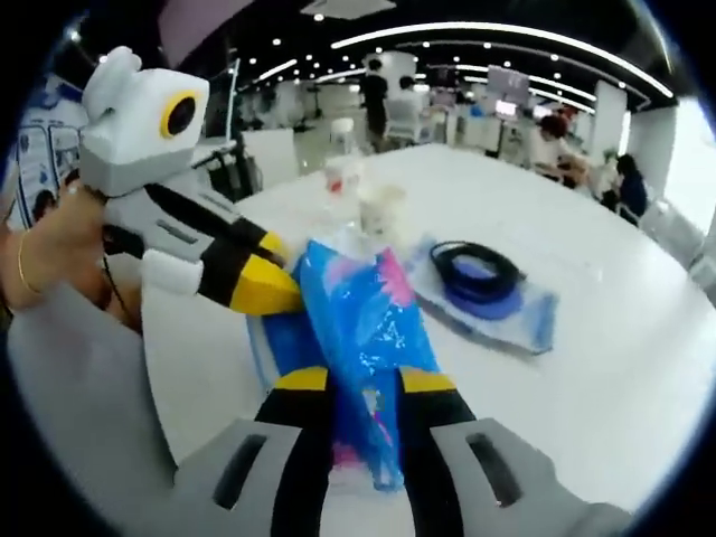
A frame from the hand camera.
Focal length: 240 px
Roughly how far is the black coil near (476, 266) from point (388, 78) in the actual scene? I'd say 3.375 m.
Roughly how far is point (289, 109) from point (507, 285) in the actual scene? I'd say 5.480 m.
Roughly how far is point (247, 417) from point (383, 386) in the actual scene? I'd say 0.143 m.
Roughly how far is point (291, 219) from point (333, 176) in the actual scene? I'd say 0.137 m.
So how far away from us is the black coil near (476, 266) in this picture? Close to 0.286 m.
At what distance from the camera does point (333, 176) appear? It's about 0.331 m away.
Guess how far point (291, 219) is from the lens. Somewhere near 0.422 m.
